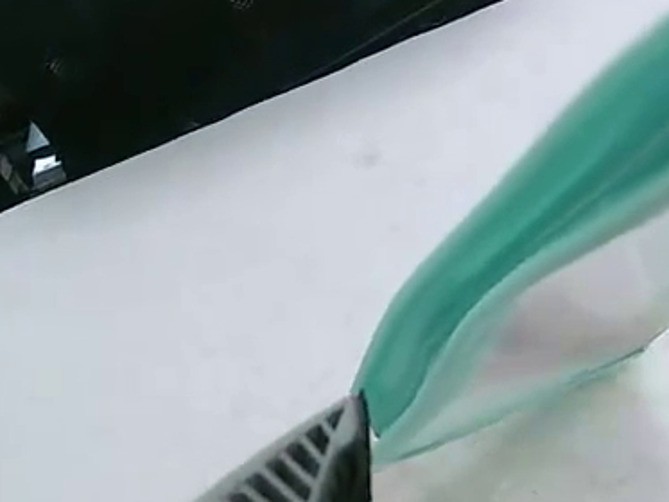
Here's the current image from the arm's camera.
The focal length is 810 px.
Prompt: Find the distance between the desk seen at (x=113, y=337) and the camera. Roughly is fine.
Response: I'd estimate 40 cm.

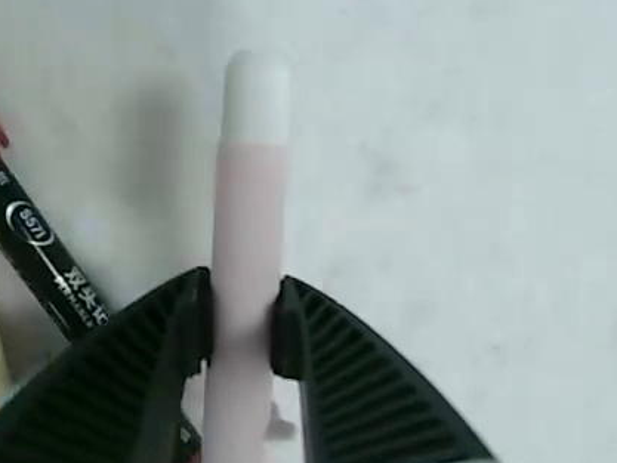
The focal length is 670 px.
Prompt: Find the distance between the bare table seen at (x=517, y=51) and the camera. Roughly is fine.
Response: I'd estimate 15 cm.

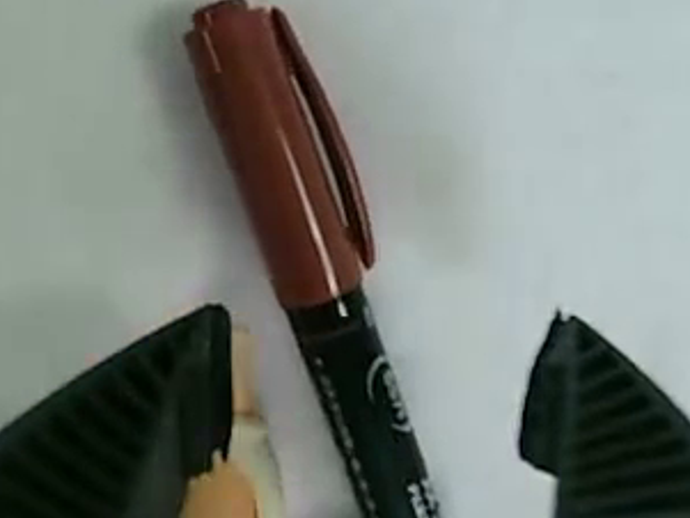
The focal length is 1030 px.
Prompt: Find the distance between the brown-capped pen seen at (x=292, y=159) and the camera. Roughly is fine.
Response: I'd estimate 13 cm.

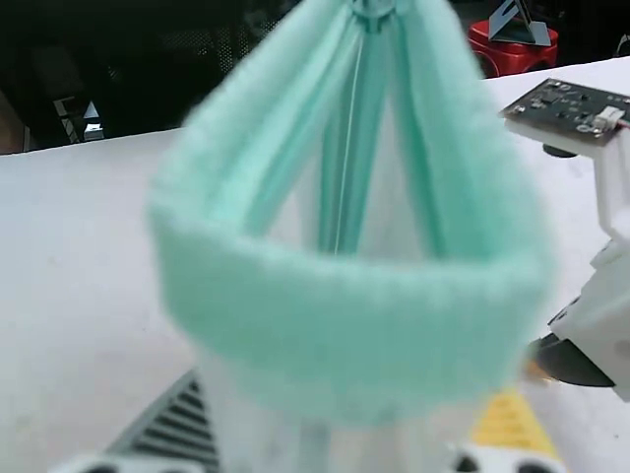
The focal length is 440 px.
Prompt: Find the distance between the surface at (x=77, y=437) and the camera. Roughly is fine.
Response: I'd estimate 23 cm.

